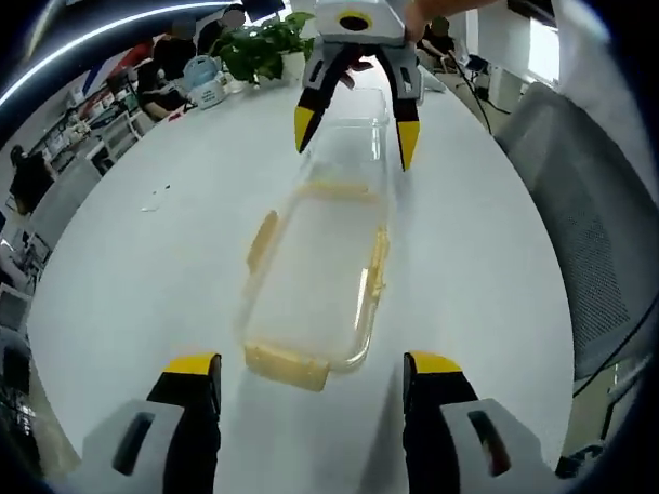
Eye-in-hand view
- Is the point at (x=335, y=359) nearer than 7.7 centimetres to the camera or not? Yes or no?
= No
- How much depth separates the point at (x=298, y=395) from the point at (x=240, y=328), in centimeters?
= 3.4
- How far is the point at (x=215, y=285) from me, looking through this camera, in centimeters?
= 19.9
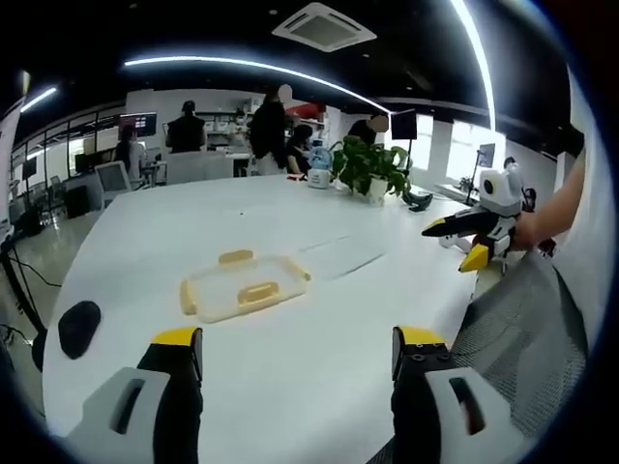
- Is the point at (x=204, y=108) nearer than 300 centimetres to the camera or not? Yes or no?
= No
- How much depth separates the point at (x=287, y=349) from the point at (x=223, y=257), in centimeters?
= 10.6
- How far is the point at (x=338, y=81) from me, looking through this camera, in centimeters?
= 429.0
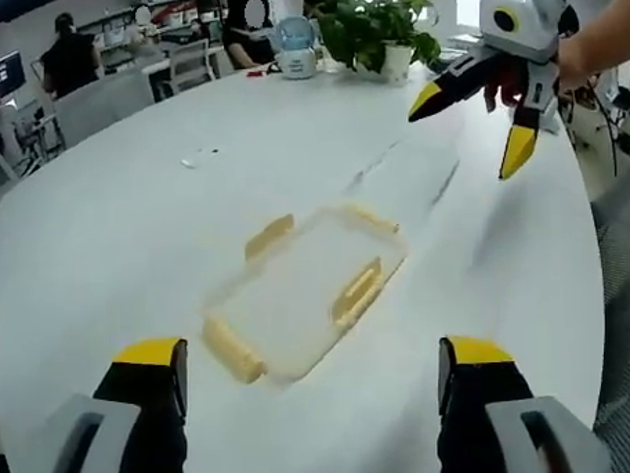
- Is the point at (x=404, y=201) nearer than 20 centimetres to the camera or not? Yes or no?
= No
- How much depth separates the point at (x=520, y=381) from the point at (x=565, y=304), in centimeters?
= 12.5
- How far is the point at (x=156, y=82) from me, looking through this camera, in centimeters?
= 241.2
